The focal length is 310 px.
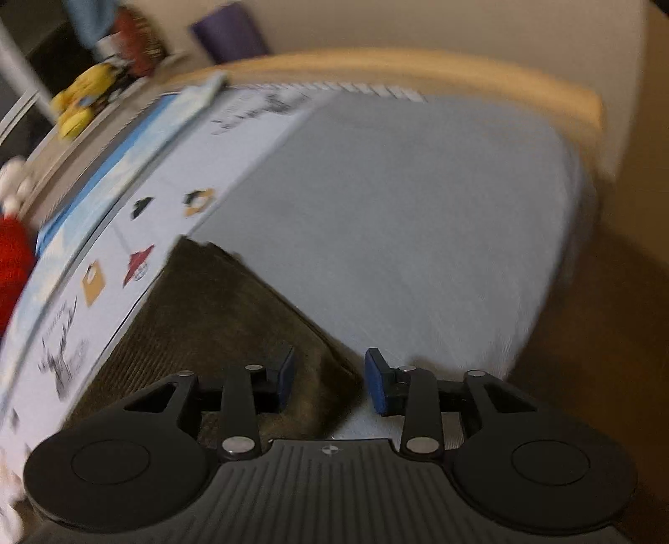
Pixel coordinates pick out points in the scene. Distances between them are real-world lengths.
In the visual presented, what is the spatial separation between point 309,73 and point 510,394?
573 mm

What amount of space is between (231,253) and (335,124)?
227mm

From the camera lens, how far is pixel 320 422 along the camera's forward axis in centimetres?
20.1

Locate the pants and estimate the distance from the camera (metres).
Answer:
(218,318), 0.273 metres

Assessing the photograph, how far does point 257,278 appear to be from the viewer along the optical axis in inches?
11.80

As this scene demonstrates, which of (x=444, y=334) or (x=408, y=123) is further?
(x=408, y=123)

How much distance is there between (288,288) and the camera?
0.280 meters

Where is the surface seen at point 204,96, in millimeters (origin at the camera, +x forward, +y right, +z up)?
(676, -330, 479)

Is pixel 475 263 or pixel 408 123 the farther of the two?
pixel 408 123

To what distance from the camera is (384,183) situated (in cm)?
30.4

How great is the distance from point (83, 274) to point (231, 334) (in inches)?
18.48

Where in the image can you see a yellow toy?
[80, 101]

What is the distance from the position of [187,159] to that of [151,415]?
57.7 centimetres

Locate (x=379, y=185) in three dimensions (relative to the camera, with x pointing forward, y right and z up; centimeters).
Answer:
(30.5, 5.0, 9.4)

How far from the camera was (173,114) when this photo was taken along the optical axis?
740mm

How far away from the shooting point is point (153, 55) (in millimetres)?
964

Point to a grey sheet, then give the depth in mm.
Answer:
(397, 234), 267 mm

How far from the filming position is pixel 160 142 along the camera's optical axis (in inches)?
25.43

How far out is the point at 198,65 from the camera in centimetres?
110.7

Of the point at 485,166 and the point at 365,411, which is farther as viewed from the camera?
the point at 485,166
